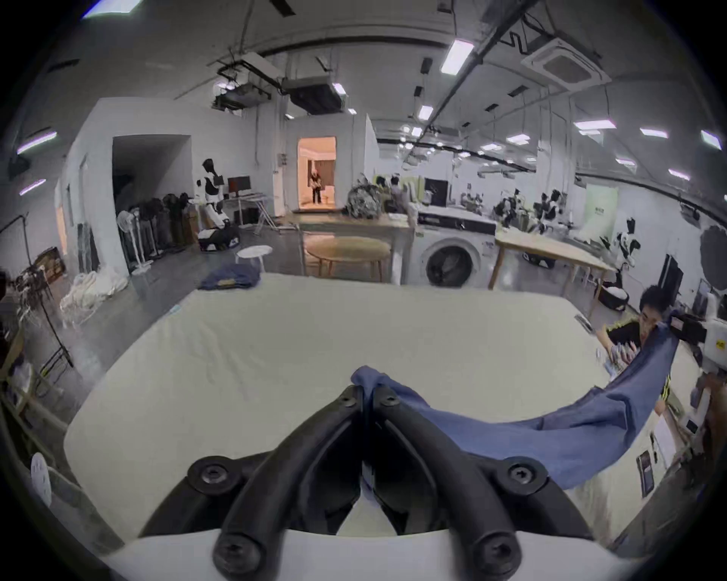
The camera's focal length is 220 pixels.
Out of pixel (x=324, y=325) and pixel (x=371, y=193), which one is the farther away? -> Pixel (x=371, y=193)
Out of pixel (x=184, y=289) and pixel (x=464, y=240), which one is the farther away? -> Pixel (x=184, y=289)
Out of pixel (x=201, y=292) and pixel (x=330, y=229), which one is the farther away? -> Pixel (x=330, y=229)
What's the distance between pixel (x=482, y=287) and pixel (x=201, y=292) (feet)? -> 6 ft
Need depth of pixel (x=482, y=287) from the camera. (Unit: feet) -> 5 ft
